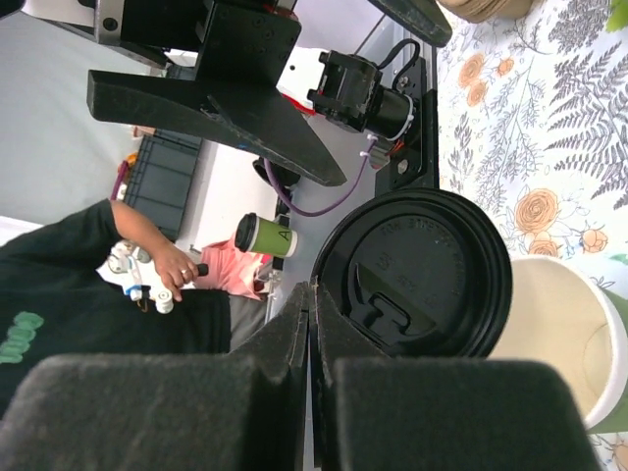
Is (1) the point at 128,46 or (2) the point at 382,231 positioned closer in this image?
(2) the point at 382,231

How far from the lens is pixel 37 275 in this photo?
0.95 m

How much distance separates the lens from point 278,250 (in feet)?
2.81

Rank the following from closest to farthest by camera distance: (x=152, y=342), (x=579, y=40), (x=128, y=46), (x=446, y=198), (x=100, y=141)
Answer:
(x=446, y=198) < (x=128, y=46) < (x=579, y=40) < (x=152, y=342) < (x=100, y=141)

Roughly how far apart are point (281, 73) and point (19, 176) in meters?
2.64

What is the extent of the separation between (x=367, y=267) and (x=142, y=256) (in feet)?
3.44

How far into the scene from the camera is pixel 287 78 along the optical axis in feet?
1.55

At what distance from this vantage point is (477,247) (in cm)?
15.4

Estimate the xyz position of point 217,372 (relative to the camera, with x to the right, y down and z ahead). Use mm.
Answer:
(-8, 11, 33)

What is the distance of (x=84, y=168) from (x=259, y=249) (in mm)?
2072

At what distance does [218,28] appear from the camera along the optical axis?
17.8 centimetres

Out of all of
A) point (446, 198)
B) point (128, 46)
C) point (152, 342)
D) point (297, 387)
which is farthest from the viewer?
point (152, 342)

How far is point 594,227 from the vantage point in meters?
0.28

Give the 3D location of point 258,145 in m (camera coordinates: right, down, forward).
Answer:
(-0.027, -0.045, 0.183)

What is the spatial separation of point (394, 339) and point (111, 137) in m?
2.76

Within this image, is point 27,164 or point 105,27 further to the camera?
point 27,164

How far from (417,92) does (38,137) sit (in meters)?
2.56

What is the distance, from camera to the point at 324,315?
0.11 metres

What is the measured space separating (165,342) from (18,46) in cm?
246.3

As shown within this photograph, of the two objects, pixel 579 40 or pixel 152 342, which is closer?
pixel 579 40

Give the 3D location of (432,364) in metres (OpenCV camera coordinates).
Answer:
(0.010, 0.011, 0.034)

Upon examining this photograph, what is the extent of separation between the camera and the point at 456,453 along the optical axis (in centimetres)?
2.9

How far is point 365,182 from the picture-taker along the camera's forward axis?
24.78 inches
